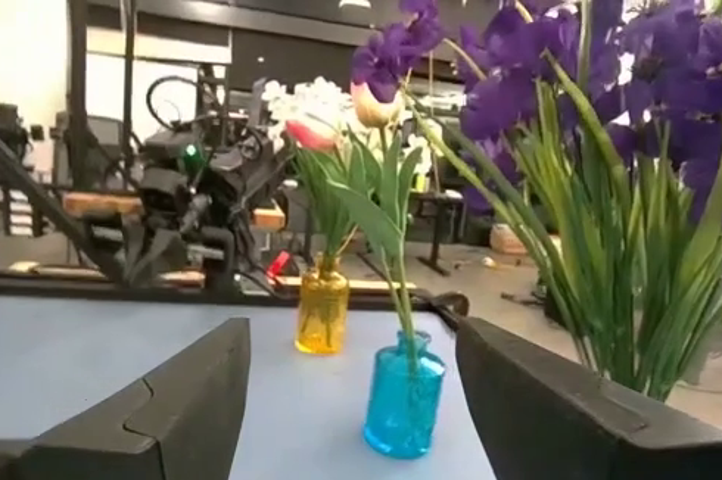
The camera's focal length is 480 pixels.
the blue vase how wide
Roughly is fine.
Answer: 0.06 m
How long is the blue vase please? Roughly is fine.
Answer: 0.11 m
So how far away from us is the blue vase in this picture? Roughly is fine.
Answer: 0.41 m
